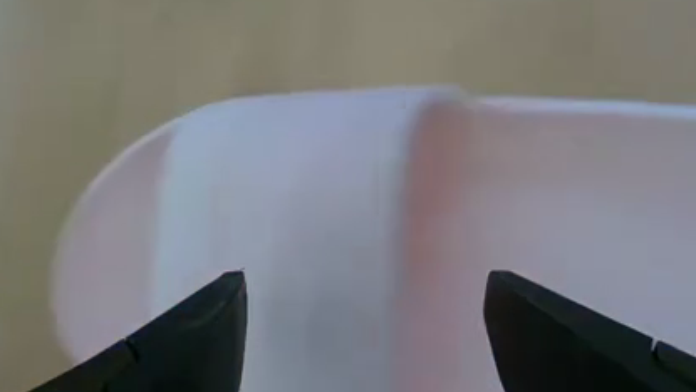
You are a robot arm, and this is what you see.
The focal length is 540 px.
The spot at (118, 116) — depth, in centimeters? 18.4 cm
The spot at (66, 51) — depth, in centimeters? 18.8 cm
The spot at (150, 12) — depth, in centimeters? 17.7 cm
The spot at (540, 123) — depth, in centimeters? 14.3 cm
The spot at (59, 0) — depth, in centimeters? 18.8 cm
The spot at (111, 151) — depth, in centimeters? 18.5 cm
